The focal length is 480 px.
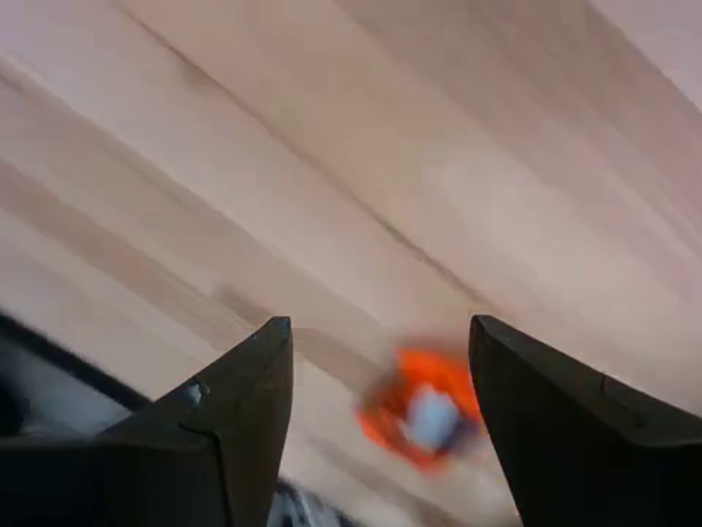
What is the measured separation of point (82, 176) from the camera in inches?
7.90

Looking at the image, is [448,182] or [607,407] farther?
[448,182]

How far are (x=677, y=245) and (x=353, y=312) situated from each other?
0.401 feet

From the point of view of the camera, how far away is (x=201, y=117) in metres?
0.17

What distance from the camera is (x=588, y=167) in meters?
0.15

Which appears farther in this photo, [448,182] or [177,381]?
[177,381]

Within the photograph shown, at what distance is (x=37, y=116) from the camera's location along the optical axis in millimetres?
189

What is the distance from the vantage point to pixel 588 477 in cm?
6.6

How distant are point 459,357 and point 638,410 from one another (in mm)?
144

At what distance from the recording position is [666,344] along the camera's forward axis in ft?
0.59

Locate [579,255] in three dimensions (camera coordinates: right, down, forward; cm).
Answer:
(8.1, -0.3, 16.9)

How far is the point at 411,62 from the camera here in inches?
5.81

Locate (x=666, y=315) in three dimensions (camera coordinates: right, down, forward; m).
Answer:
(0.116, 0.019, 0.174)

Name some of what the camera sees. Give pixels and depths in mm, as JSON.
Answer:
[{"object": "orange packet", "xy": [423, 415], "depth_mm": 200}]

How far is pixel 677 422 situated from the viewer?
0.207 ft

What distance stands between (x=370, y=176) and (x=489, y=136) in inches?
1.67

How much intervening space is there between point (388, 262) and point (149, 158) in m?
0.10

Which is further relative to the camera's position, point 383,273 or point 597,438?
point 383,273
